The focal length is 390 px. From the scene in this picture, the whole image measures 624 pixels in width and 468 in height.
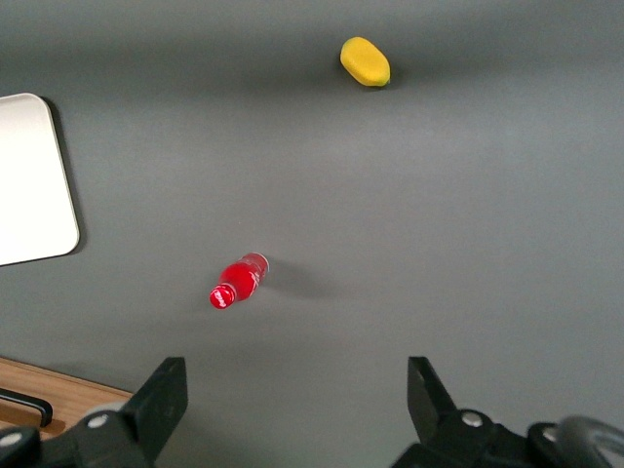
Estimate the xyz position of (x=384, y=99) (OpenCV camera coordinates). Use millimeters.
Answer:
(99, -195, 575)

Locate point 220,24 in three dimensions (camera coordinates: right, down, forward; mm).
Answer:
(-142, -301, 568)

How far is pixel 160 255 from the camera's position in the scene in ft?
2.056

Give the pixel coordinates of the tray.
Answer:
[30,180]

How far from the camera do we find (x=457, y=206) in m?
0.596

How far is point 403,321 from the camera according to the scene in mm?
629

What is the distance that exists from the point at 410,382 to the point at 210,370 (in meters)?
0.588

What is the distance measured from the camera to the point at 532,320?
62.5cm

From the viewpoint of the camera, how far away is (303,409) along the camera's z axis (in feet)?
2.166

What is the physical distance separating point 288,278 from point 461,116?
0.361 meters

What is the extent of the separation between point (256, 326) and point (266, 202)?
8.06 inches

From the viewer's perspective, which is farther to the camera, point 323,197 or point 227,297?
point 323,197

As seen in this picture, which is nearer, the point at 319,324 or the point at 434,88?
the point at 434,88

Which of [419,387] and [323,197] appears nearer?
[419,387]

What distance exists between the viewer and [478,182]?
589mm

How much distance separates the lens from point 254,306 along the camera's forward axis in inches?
24.84

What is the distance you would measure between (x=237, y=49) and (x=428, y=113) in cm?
29.8

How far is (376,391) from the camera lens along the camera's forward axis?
0.652m
